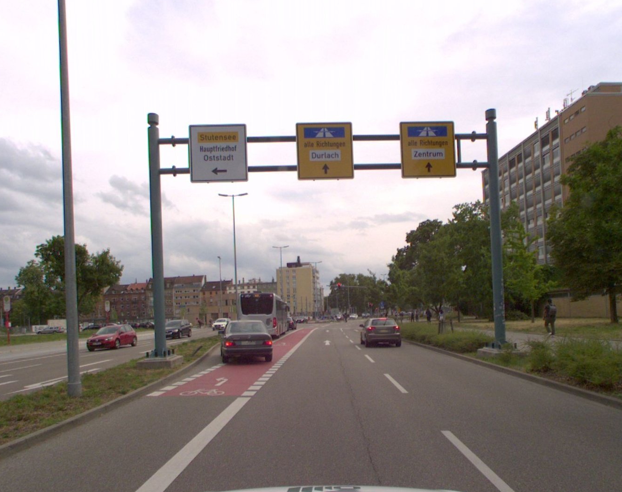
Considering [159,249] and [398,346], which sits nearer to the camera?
[159,249]

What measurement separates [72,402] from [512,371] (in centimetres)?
968

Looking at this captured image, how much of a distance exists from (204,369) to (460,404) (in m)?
8.29

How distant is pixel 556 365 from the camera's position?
10.5 meters

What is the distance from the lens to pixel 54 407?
725cm

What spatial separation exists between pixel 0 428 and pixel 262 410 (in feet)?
11.8

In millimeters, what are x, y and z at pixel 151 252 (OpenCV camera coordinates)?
(-4817, 242, 13903)

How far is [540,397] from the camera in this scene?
7623 millimetres

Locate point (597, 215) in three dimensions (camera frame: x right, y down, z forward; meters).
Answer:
(5.02, -0.50, 8.01)

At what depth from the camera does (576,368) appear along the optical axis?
335 inches

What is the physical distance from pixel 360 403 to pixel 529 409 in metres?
2.69

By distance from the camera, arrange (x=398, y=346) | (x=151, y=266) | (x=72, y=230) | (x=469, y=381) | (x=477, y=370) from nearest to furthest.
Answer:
(x=72, y=230) → (x=469, y=381) → (x=477, y=370) → (x=151, y=266) → (x=398, y=346)

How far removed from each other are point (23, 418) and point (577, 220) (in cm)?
960

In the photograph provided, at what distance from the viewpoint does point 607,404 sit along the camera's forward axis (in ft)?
22.6

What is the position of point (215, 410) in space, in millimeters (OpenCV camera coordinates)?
(-1577, 2669, 7193)

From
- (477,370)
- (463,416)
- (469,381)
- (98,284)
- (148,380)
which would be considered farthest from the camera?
(98,284)

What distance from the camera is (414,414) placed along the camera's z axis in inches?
261

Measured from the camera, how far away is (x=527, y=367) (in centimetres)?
1070

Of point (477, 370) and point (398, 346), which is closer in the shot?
point (477, 370)

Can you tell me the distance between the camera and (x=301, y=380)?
34.6 feet

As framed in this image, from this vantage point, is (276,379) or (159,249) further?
(159,249)

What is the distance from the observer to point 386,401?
7.58 meters

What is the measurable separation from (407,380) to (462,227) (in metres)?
40.5
